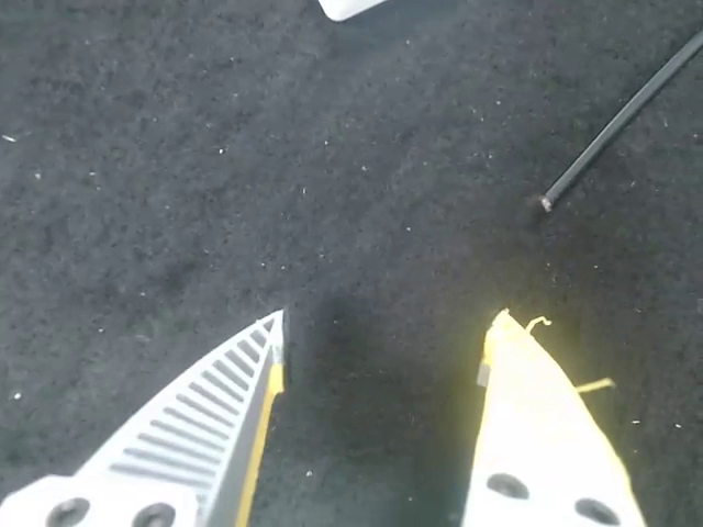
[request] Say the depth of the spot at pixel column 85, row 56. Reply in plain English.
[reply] 14.4cm, roughly.
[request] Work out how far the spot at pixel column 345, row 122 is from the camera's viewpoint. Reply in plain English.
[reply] About 15.0cm from the camera.
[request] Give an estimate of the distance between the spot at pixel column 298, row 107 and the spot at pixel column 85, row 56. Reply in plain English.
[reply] roughly 6.3cm
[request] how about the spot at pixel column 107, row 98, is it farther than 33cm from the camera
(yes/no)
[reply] no
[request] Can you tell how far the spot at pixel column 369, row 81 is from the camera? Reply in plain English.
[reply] I'd say 15.1cm.
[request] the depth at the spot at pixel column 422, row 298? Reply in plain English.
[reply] Looks like 15.1cm.
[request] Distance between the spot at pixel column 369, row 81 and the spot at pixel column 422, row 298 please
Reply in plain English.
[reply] Straight line: 6.7cm.
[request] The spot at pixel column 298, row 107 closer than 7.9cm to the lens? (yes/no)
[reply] no
